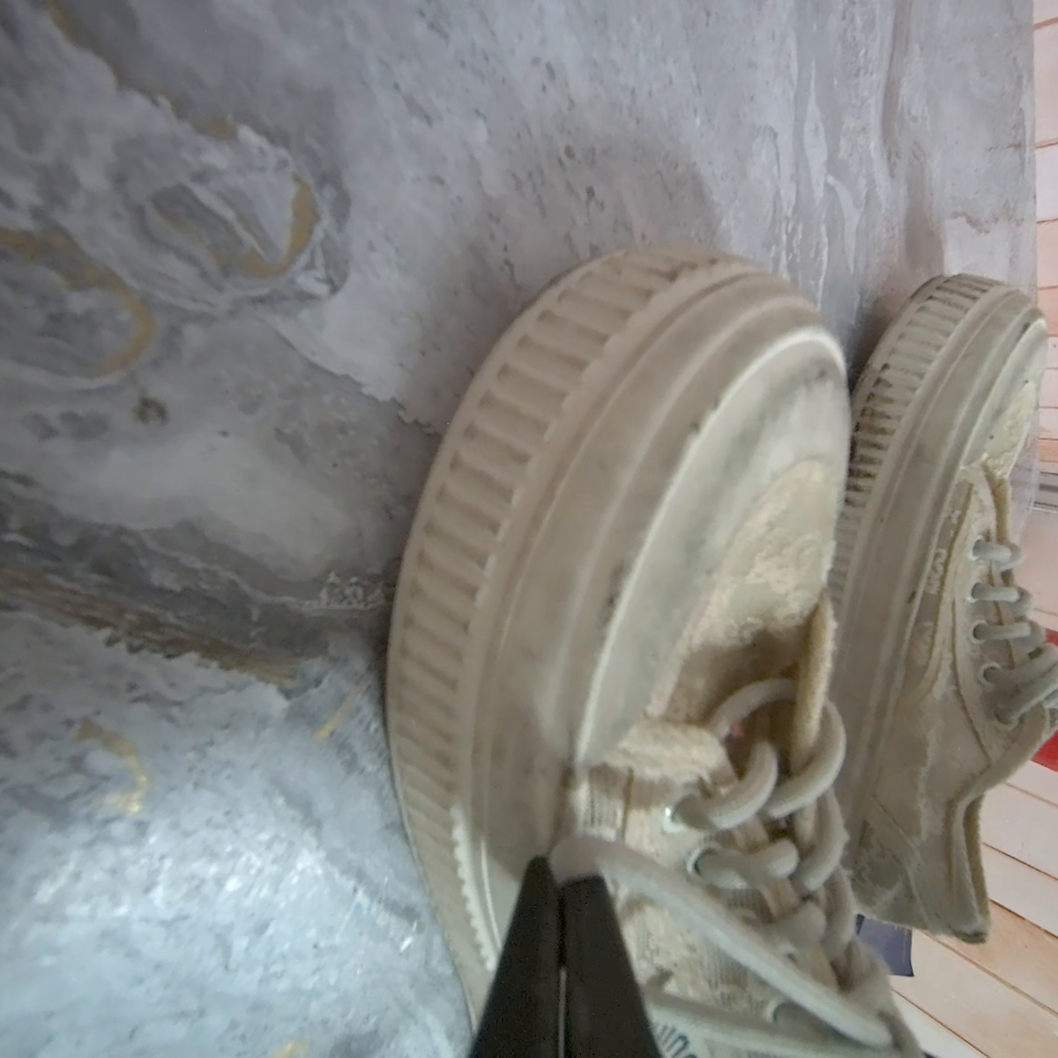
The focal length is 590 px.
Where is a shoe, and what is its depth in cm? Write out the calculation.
Location: (957, 689)
Opposite edges: (939, 278), (976, 940)
Apparent size = sqrt((976 - 939)^2 + (940 - 278)^2) = 663 px
Real size: about 23.4 cm
Distance from the camera = focal length * real size / apparent size = 590 * 23.4 / 663 = 20.8 cm
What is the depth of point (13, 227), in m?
0.065
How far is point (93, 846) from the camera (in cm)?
8.4
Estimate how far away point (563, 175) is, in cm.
11.3
